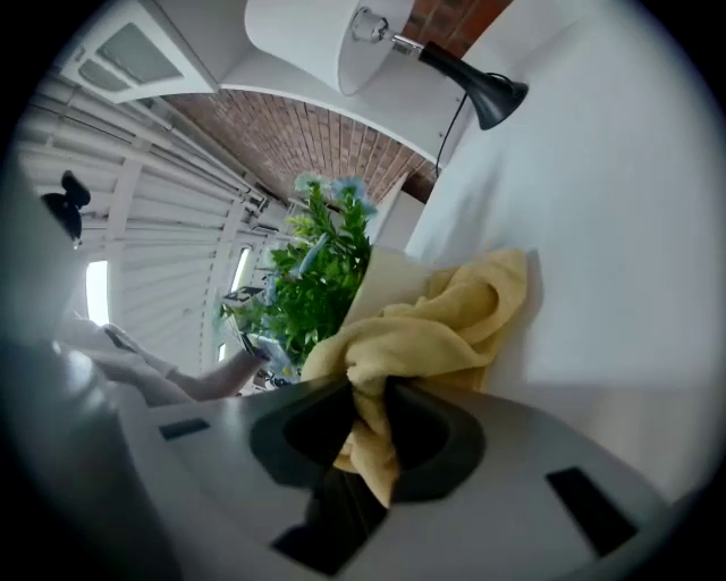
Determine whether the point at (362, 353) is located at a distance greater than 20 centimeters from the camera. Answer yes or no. No.
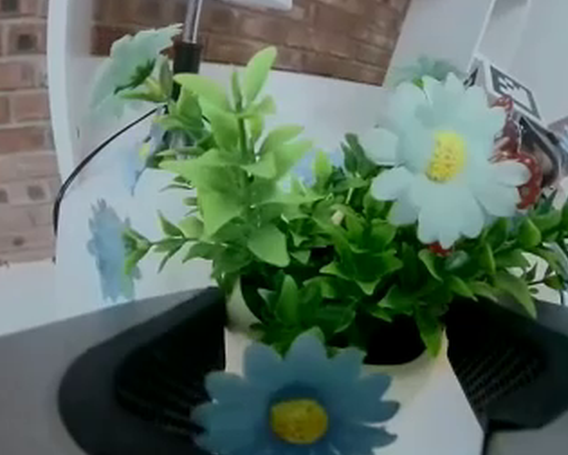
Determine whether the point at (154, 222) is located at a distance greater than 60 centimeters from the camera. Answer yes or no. No.
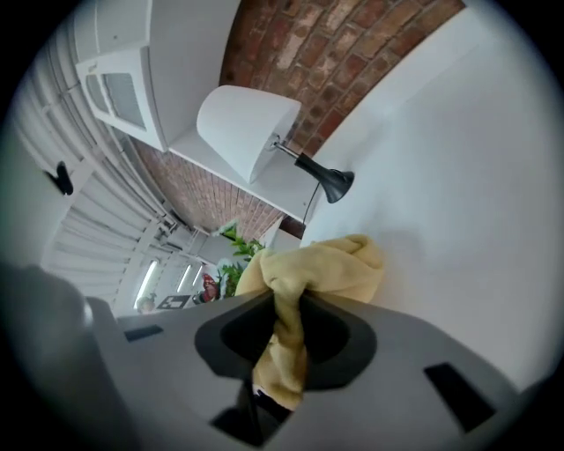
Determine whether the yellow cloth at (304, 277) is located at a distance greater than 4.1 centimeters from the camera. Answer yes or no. Yes.
